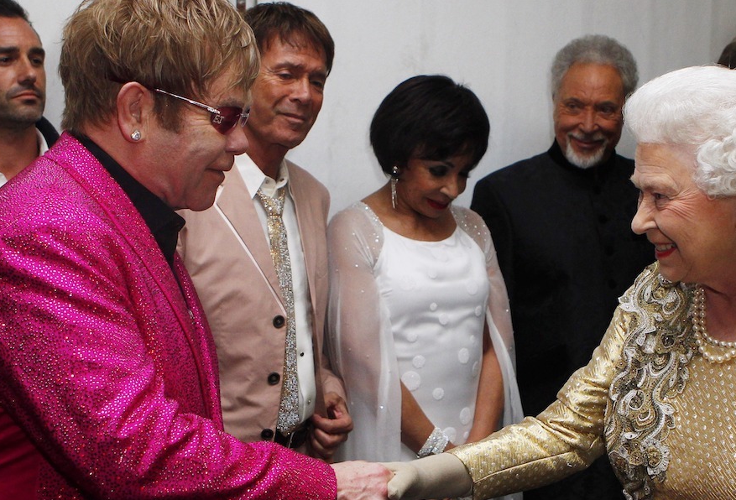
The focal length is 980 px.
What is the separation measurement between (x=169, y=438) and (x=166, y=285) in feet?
0.92

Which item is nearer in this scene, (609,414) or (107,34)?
(107,34)

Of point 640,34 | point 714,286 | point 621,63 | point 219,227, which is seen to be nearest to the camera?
point 714,286

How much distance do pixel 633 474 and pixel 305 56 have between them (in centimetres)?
152

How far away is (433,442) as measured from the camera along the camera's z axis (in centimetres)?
272

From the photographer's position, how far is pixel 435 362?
2.80 metres

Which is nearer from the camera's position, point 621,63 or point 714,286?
point 714,286

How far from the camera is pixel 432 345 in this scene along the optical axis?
2.80 m

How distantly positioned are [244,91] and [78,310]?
0.53 metres

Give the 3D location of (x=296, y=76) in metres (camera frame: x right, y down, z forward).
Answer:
(-0.20, -0.50, 2.83)

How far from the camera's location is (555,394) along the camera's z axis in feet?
10.1

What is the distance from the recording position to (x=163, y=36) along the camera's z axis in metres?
1.64

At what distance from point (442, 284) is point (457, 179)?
1.08 feet

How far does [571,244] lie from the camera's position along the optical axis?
3218 mm

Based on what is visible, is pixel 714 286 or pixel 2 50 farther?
pixel 2 50

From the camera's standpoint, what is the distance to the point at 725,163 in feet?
5.99

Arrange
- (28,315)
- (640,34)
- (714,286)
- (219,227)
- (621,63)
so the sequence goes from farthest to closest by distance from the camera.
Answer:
(640,34), (621,63), (219,227), (714,286), (28,315)

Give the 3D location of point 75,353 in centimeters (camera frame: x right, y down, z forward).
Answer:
(-42, 15, 143)

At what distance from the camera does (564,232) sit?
10.6 ft

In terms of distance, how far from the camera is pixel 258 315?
2528 millimetres

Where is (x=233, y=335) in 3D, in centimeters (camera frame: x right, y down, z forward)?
(-34, 22, 251)

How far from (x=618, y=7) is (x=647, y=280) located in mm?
2360

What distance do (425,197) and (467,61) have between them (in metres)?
1.04
